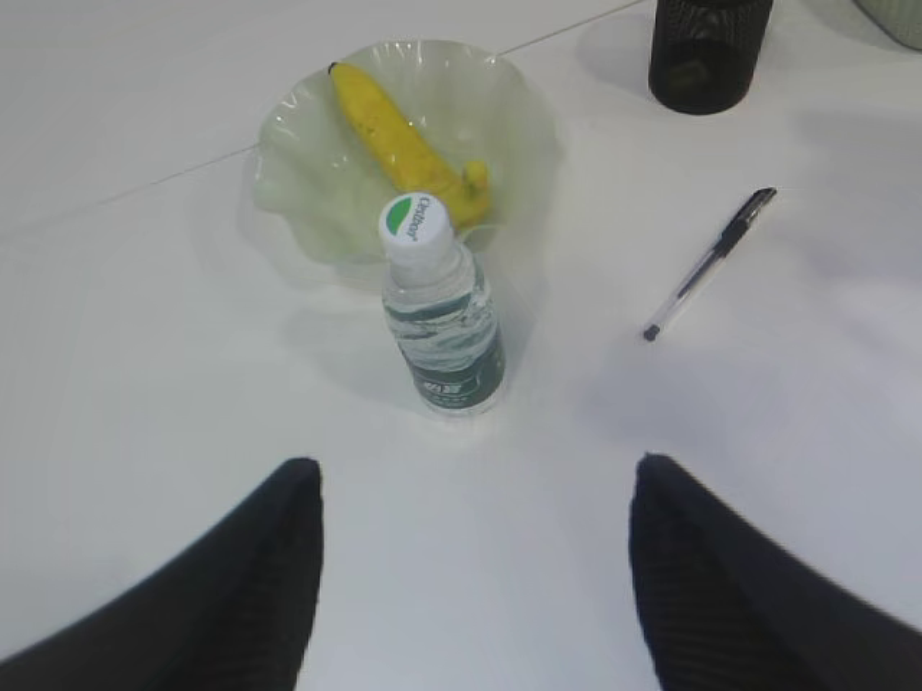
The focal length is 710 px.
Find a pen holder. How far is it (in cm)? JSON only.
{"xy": [705, 59], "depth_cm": 51.7}
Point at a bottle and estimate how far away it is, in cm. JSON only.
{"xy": [442, 324], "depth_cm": 35.5}
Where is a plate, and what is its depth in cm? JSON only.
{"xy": [290, 173], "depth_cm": 53.3}
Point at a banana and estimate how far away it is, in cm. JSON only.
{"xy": [386, 128], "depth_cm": 53.1}
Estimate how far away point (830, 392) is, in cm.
43.6
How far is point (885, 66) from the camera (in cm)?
56.0
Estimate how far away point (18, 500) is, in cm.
47.2
